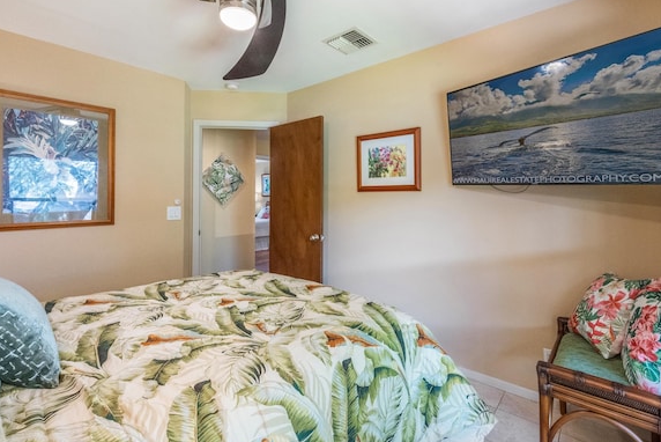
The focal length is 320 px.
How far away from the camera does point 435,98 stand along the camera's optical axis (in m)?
2.42

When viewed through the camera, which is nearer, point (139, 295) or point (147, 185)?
point (139, 295)

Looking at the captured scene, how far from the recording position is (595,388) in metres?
1.32

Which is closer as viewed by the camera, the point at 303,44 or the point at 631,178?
the point at 631,178

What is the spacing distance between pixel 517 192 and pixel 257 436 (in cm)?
199

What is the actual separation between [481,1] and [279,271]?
269cm

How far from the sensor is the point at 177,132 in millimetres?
3055

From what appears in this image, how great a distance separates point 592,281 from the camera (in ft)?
6.04

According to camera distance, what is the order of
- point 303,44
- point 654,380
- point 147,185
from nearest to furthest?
point 654,380, point 303,44, point 147,185

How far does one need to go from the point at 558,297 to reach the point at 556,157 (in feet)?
2.77

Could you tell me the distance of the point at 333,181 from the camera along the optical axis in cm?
311

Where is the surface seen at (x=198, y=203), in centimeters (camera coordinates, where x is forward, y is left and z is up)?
(332, 135, 18)

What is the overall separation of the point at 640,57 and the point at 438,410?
172 cm

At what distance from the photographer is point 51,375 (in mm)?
943

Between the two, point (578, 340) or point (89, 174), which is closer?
point (578, 340)

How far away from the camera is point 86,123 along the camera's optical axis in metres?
2.51

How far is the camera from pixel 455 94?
213 cm

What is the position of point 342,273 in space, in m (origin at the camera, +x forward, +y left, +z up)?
(3.05, -0.11, -0.49)

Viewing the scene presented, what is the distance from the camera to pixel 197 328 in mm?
1301

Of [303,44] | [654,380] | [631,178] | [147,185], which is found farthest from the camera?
[147,185]

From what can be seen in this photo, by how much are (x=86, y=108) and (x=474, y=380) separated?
353 centimetres

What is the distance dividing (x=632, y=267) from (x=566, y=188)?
524 millimetres

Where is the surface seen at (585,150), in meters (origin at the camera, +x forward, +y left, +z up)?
(1.62, -1.28, 0.35)
